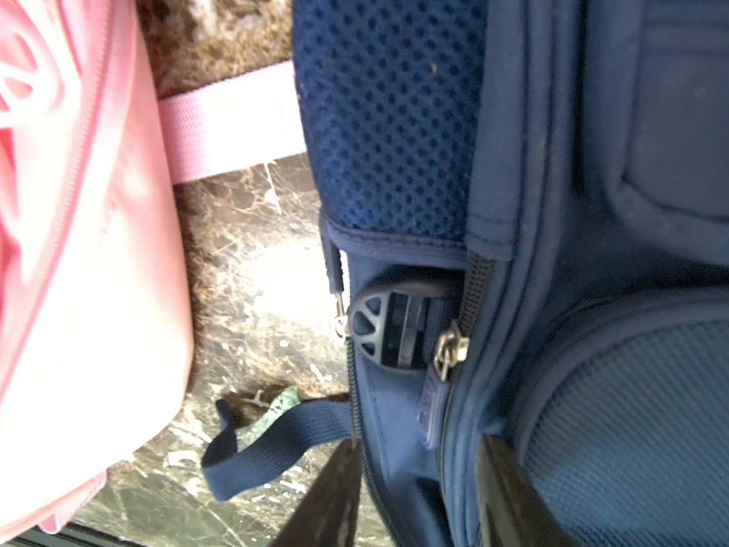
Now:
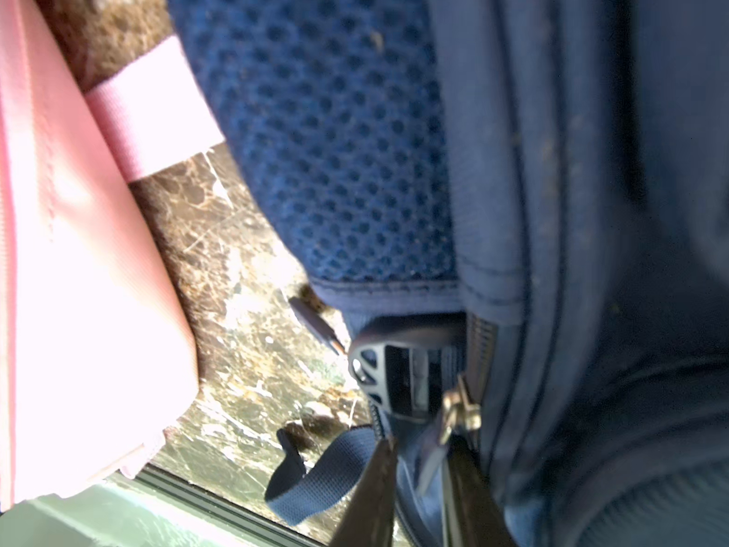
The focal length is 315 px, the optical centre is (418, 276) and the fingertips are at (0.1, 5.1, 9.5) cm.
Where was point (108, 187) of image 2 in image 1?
[162, 187]
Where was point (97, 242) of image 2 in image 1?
[143, 237]
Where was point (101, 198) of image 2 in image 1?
[156, 196]
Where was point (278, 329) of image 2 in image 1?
[297, 331]
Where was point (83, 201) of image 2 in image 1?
[142, 198]
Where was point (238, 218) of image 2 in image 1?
[284, 223]
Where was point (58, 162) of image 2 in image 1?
[133, 159]
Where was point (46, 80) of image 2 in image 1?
[140, 87]
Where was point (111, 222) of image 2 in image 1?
[158, 220]
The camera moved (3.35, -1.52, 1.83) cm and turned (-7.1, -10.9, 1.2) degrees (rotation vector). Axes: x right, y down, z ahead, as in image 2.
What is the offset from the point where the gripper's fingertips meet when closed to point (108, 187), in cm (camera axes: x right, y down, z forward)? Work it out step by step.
In image 1: (162, 187)
Lens distortion: small
Corrected for the turn = (162, 187) rotated by (7.1, 10.9, -1.2) degrees = (240, 162)
Parallax in x = 240 − 108 = 132 px
Pixels from centre = 240 − 418 = -178 px
Depth = (focal length × move right − pixels from centre × move ahead) ÷ parallax = (315 × 3.35 − (-178) × 1.83) ÷ 132 = (1055.25 − (-325.74)) ÷ 132 = 1380.99 ÷ 132 = 10.5 cm
Right of the camera ≈ -10.4 cm
Down from the camera ≈ -2.8 cm
From the fingertips = (right, down, depth) − fingertips = (-10.4, -2.8, 10.5) − (0.1, 5.1, 9.5) = (-10.5, -7.9, 1.0) cm
Between the fingers? no
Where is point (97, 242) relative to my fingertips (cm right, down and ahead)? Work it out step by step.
In image 1: (143, 237)
Lens distortion: small
Corrected for the turn = (143, 237) rotated by (7.1, 10.9, -1.2) degrees = (229, 209)
Parallax in x = 229 − 97 = 132 px
Pixels from centre = 229 − 418 = -189 px
Depth = (focal length × move right − pixels from centre × move ahead) ÷ parallax = (315 × 3.35 − (-189) × 1.83) ÷ 132 = (1055.25 − (-345.87)) ÷ 132 = 1401.12 ÷ 132 = 10.6 cm
Right of the camera = (x − centre x) × depth ÷ focal length = (97 − 418) × 10.6 ÷ 315 = -10.8 cm
Down from the camera = (y − centre y) × depth ÷ focal length = (242 − 276) × 10.6 ÷ 315 = -1.1 cm
From the fingertips = (right, down, depth) − fingertips = (-10.8, -1.1, 10.6) − (0.1, 5.1, 9.5) = (-10.9, -6.2, 1.1) cm
Between the fingers? no
